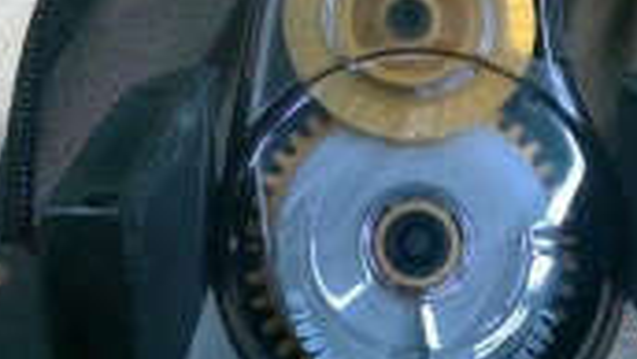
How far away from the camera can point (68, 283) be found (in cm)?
7.3

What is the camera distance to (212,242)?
0.095 m

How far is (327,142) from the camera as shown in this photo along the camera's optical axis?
9.4 centimetres

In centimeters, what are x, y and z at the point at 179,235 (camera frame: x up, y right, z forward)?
(-0.6, -1.5, 8.6)

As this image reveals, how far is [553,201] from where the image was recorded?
0.303ft

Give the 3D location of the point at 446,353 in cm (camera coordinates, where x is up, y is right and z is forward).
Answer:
(-1.9, 1.4, 8.9)

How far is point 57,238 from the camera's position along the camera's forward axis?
0.072m

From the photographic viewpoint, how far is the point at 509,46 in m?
0.097

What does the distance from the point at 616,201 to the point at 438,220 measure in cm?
2.3

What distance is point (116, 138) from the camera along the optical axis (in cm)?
8.5

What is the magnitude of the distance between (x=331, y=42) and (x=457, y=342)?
0.038 meters

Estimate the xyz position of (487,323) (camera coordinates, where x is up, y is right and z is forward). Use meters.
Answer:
(-0.016, 0.019, 0.090)

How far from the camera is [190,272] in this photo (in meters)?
0.090

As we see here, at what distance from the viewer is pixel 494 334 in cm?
8.9

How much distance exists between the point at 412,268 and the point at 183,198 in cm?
2.6
